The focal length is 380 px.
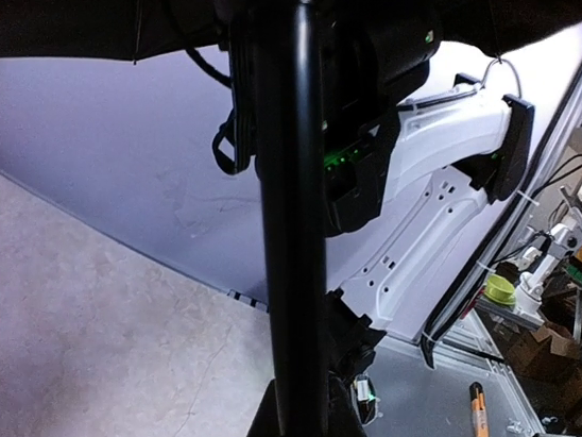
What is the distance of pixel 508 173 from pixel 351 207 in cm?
22.1

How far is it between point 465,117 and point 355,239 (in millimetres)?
384

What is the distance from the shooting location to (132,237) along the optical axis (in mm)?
649

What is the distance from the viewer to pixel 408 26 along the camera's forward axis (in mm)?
184

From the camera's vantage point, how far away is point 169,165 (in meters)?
0.601

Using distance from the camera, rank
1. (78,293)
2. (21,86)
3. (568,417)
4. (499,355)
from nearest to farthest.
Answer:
(78,293) < (21,86) < (499,355) < (568,417)

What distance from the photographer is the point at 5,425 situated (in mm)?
236

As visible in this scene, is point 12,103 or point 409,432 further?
point 12,103

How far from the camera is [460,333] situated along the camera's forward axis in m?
0.820

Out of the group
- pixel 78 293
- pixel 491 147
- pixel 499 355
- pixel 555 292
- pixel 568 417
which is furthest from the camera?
pixel 555 292

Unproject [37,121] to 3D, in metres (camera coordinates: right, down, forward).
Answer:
(-0.476, -0.177, 0.577)

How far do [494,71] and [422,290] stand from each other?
405 mm

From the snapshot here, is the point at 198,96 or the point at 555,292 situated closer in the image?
the point at 198,96

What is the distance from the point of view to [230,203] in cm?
62.3

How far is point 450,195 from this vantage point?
14.59 inches

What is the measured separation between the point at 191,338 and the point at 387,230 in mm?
366

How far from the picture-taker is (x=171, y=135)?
0.583m

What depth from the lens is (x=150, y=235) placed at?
647 millimetres

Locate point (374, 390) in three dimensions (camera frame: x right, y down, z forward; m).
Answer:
(0.123, 0.257, 0.512)

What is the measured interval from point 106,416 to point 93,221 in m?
0.423

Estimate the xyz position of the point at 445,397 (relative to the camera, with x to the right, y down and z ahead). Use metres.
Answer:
(0.270, 0.316, 0.573)

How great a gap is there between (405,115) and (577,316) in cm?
372.3

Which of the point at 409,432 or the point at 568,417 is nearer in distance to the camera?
the point at 409,432
